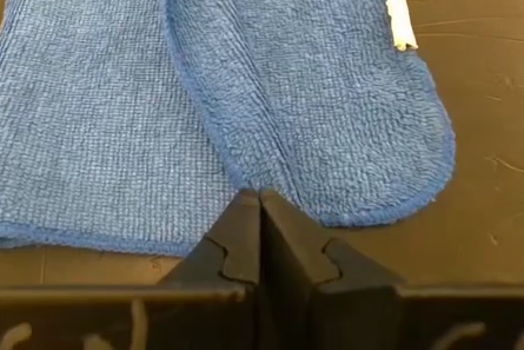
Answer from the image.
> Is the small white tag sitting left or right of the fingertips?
right
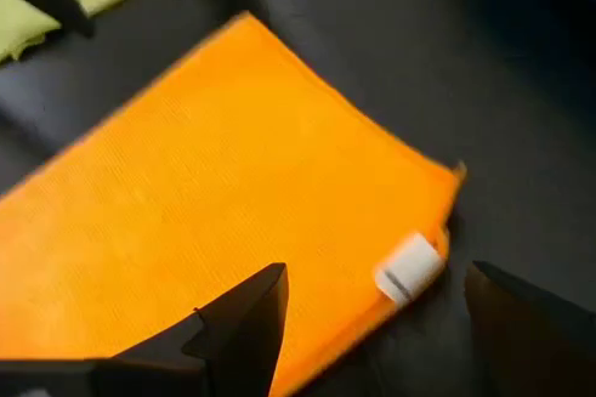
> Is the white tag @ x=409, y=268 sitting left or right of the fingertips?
right
